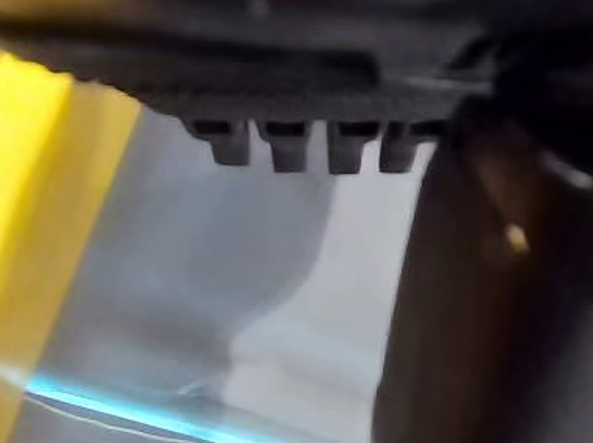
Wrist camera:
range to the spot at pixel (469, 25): 4.7 cm
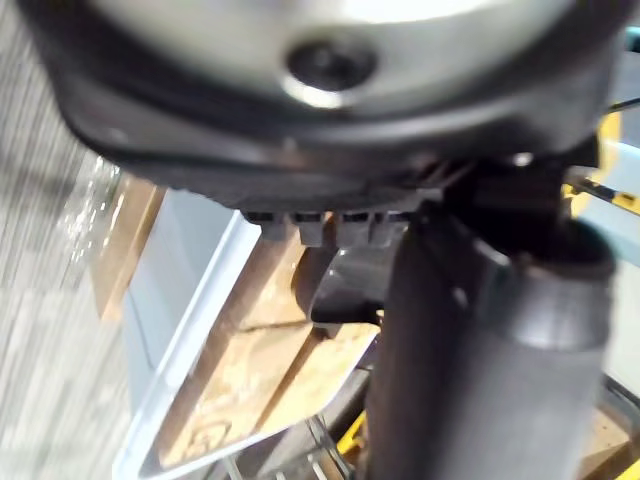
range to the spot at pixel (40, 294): 74.7 cm
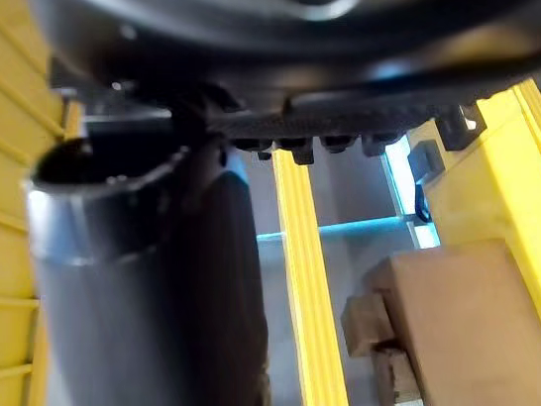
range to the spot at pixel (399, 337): 63.5 cm
